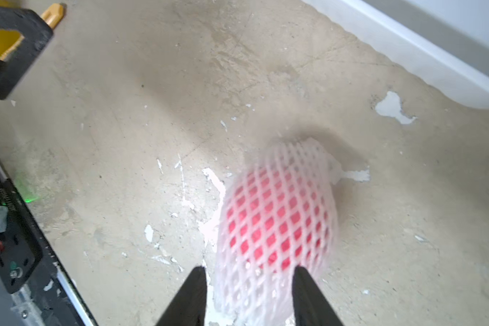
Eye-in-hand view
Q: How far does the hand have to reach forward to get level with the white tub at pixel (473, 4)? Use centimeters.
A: 16
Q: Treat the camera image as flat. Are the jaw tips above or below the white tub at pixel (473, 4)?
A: below
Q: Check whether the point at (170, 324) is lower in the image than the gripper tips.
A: yes
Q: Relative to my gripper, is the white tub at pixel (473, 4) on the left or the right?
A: right
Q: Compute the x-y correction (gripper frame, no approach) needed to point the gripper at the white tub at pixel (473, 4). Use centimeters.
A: right 18; up 9
